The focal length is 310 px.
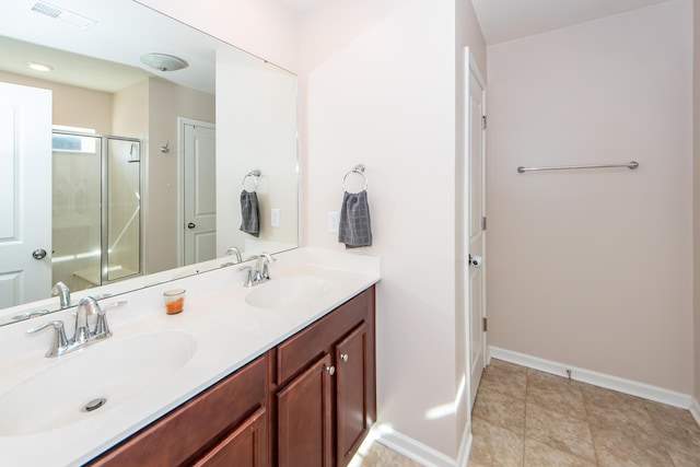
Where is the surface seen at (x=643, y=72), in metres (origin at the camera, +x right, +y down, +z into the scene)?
(1.71, -0.94, 1.82)

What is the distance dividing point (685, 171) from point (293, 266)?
2280mm

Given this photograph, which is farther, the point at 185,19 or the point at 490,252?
the point at 490,252

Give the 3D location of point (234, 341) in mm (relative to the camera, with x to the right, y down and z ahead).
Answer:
(-338, 317, 918)

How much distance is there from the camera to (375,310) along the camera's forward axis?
1.61m

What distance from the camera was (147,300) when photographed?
3.71ft

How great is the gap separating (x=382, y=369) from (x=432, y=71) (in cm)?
144

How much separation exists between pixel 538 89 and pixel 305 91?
156cm

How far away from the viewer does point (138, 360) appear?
0.96m

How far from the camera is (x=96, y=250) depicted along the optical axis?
106 centimetres

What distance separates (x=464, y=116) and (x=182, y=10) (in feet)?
4.25

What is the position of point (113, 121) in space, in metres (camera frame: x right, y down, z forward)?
(-0.82, -0.38, 1.08)

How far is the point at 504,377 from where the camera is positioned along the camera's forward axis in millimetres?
2154

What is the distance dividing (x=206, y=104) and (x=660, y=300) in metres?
2.72

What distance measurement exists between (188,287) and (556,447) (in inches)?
75.1

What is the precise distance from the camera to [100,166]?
1062 mm

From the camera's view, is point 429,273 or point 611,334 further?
point 611,334

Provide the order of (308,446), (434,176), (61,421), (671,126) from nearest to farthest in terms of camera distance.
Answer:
(61,421), (308,446), (434,176), (671,126)

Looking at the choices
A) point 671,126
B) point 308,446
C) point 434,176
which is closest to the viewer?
point 308,446

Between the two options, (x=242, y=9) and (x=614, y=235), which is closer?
(x=242, y=9)

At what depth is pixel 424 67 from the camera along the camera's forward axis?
1.40 metres

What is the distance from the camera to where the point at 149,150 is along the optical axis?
121cm

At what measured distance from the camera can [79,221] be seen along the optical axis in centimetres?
102
